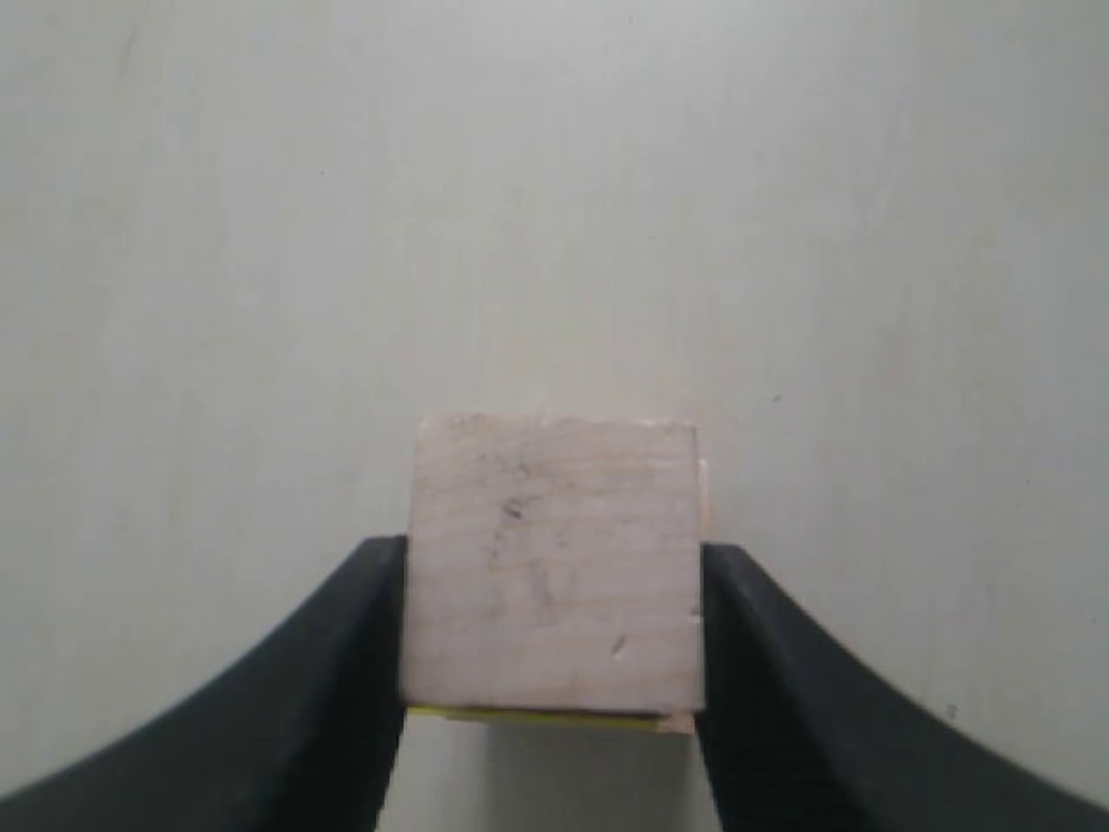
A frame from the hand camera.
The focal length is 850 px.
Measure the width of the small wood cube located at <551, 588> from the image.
Probably around 40 millimeters.
